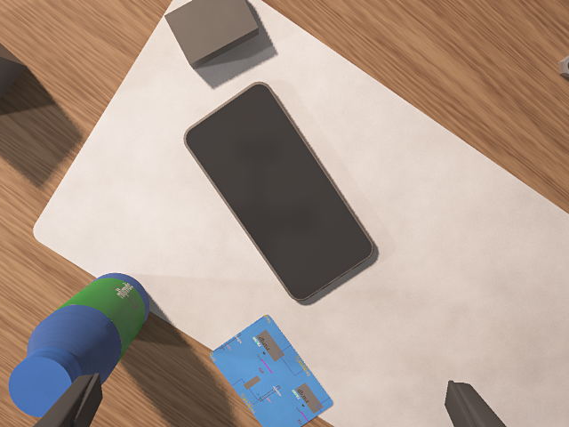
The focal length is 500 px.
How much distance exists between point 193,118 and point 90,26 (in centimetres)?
9.2

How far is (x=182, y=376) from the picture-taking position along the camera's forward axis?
367mm

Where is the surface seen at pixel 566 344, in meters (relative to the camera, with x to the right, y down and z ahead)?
(0.208, 0.097, 0.379)

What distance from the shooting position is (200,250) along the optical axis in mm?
356

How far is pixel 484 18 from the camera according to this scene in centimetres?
34.7

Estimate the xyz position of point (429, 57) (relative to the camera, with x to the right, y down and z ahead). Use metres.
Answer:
(0.100, -0.107, 0.348)

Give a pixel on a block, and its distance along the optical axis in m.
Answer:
(211, 28), 0.319 m

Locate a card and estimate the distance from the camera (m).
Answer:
(270, 376), 0.369 m

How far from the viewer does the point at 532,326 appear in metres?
0.376

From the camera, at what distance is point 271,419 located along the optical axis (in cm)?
37.3

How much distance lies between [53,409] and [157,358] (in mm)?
259

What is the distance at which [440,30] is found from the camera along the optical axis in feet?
1.135

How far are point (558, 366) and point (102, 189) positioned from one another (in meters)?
0.359

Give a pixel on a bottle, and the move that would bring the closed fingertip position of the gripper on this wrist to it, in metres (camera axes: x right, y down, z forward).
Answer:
(79, 341), offset (-0.103, 0.019, 0.120)

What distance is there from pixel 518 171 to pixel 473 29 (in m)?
0.103

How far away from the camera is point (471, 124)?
35.5 cm

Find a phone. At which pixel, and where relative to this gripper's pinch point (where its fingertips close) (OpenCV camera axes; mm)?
[278, 191], offset (-1, -62, 212)

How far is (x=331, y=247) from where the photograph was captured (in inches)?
13.86
